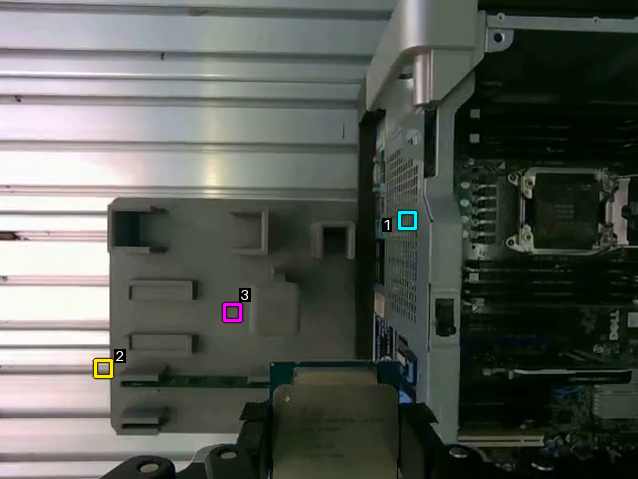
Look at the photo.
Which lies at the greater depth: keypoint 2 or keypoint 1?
keypoint 2
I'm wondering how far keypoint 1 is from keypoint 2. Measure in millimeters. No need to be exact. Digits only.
298
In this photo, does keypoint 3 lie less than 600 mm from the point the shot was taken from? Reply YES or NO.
YES
